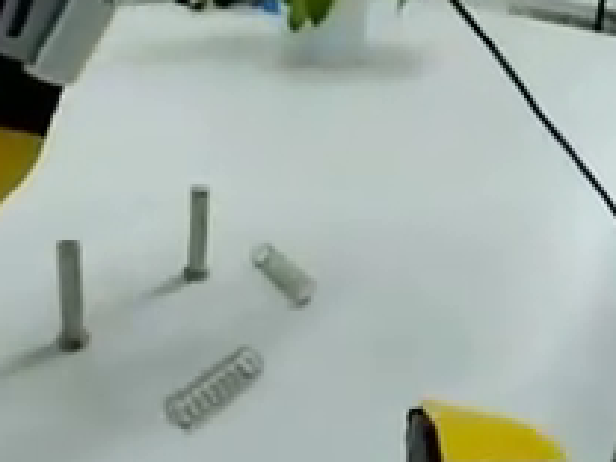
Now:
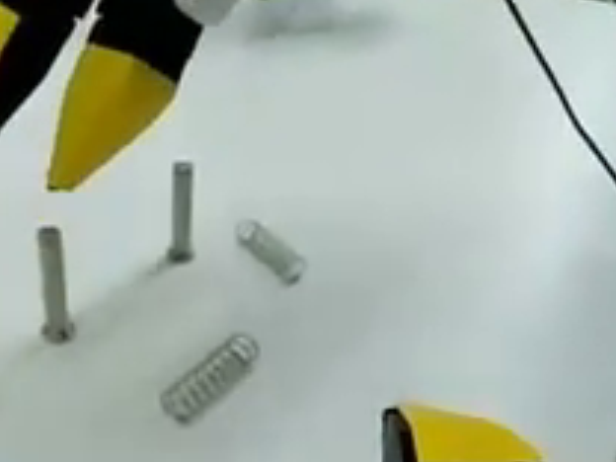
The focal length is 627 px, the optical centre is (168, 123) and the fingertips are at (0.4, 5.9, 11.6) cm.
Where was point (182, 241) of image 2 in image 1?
[197, 260]
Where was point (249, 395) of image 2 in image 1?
[251, 406]
